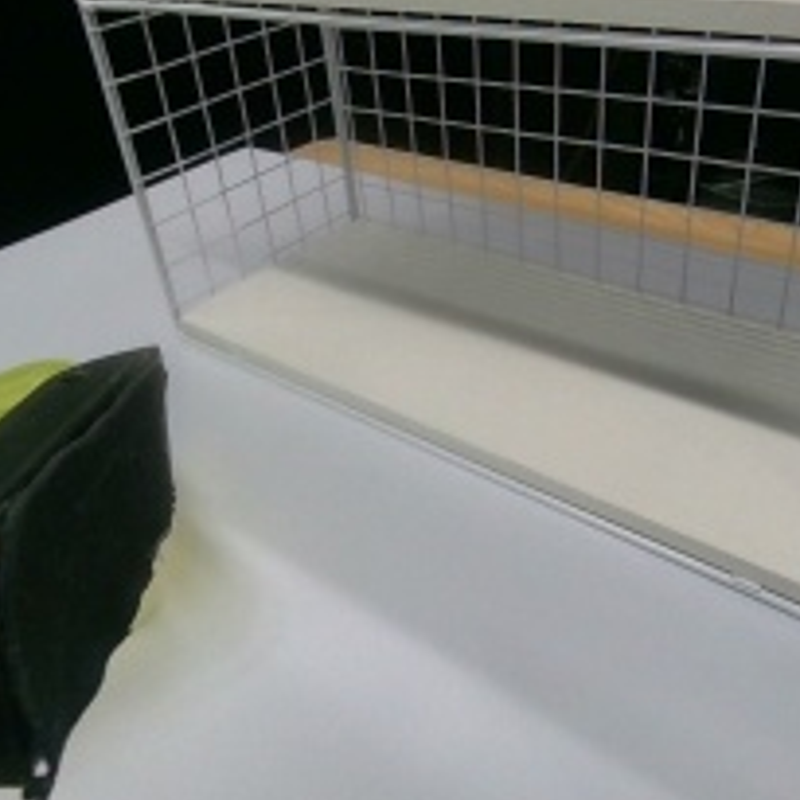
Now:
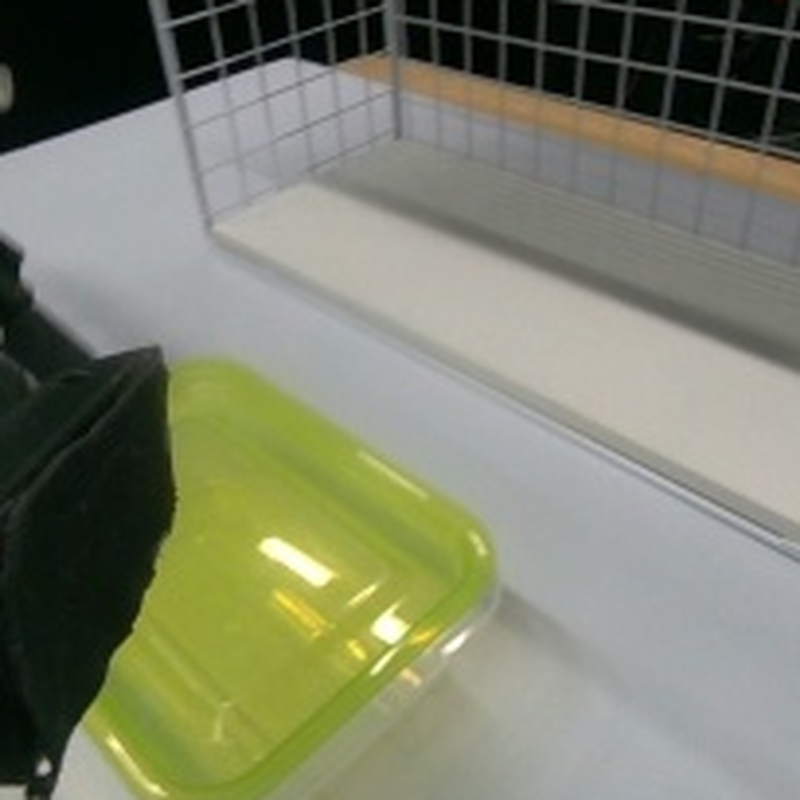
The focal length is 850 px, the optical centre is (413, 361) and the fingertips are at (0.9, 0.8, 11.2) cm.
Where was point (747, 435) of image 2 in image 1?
[697, 480]
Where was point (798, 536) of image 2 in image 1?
[753, 575]
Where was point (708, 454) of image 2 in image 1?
[662, 502]
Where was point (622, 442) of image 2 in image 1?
[576, 495]
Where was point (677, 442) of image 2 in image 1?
[631, 493]
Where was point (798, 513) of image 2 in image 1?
[750, 552]
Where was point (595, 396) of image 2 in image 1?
[551, 453]
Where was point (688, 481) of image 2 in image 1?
[646, 530]
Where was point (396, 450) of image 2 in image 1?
[365, 521]
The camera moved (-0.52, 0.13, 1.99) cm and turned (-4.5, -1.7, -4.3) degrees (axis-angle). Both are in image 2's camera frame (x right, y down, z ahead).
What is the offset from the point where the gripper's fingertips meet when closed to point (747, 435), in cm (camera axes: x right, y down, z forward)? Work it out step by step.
Match in image 1: (697, 480)
Lens distortion: small
Without the rotation = (697, 480) rotated by (4.5, 1.7, 4.3) degrees = (715, 435)
Shift in x = 715 - 747 = -32 px
Pixels from centre = 715 - 413 = 302 px
Depth = (focal length * move right - pixels from centre * move ahead) / shift = (850 * (-0.52) - 302 * 1.99) / (-32) = (-442 - 600.98) / (-32) = -1042.98 / (-32) = 32.6 cm
Right of the camera = (x - centre x) * depth / focal length = (747 - 413) * 32.6 / 850 = 12.8 cm
Down from the camera = (y - centre y) * depth / focal length = (435 - 361) * 32.6 / 850 = 2.8 cm
From the fingertips = (right, down, depth) - fingertips = (12.8, 2.8, 32.6) - (0.9, 0.8, 11.2) = (11.9, 2.0, 21.4) cm
Would closing now pinch that exact spot? no
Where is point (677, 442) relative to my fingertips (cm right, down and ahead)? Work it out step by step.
Match in image 1: (631, 493)
Lens distortion: small
Without the rotation = (631, 493) rotated by (4.5, 1.7, 4.3) degrees = (648, 443)
Shift in x = 648 - 677 = -29 px
Pixels from centre = 648 - 413 = 235 px
Depth = (focal length * move right - pixels from centre * move ahead) / shift = (850 * (-0.52) - 235 * 1.99) / (-29) = (-442 - 467.65) / (-29) = -909.65 / (-29) = 31.4 cm
Right of the camera = (x - centre x) * depth / focal length = (677 - 413) * 31.4 / 850 = 9.8 cm
Down from the camera = (y - centre y) * depth / focal length = (442 - 361) * 31.4 / 850 = 3.0 cm
From the fingertips = (right, down, depth) - fingertips = (9.8, 3.0, 31.4) - (0.9, 0.8, 11.2) = (8.9, 2.2, 20.2) cm
Would closing now pinch that exact spot? no
